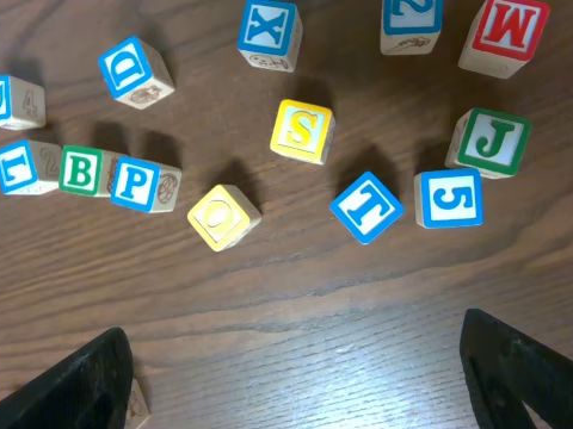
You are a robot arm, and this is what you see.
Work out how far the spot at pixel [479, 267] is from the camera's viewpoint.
It's 0.230 metres away.

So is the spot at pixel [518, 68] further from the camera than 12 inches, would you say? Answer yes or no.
no

